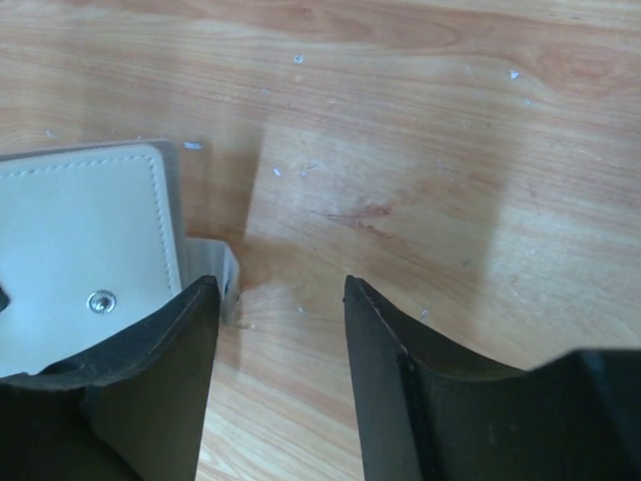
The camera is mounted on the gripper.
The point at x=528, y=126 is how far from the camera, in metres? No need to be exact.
Around 0.13 m.
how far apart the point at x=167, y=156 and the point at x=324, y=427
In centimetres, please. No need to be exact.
Around 12 cm.
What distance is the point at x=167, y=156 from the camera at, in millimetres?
Around 126 mm.
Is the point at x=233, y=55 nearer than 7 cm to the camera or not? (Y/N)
N.
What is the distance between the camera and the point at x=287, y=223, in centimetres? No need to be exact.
Around 16 cm.
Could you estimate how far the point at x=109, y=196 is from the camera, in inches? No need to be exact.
Around 5 in.
